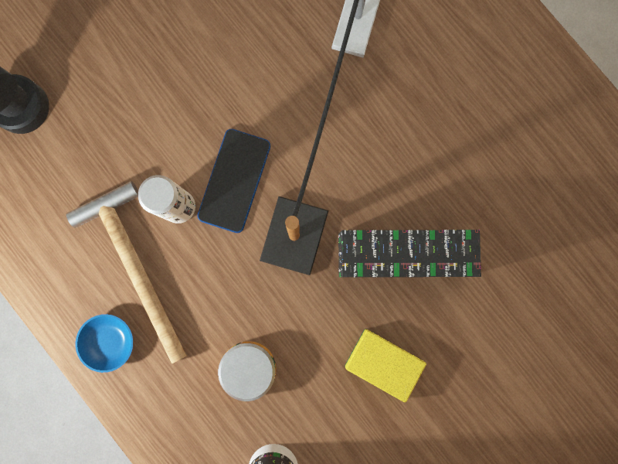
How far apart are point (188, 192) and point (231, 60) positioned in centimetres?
22.6

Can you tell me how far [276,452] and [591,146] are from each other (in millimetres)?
686

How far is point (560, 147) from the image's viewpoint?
0.886 m

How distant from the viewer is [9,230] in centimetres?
86.3

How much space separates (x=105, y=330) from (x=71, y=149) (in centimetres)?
29.1

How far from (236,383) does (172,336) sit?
4.72 inches

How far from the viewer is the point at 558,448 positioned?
84.7 centimetres

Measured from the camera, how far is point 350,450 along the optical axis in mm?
843

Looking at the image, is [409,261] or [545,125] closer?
[409,261]

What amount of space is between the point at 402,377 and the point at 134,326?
0.419 meters

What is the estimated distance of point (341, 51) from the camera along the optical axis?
0.680 meters

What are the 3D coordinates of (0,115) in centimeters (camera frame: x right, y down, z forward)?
(-47.3, -17.8, 84.3)

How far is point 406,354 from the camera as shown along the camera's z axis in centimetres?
83.2

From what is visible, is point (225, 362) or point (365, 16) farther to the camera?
point (365, 16)

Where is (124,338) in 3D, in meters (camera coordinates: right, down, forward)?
(-0.284, 0.164, 0.847)

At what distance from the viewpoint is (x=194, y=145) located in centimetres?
87.8

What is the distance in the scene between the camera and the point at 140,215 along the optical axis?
0.868 metres

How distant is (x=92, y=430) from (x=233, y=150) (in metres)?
1.103

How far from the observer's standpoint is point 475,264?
0.795 metres

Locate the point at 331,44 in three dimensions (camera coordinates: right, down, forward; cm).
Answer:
(3.6, -30.5, 89.5)
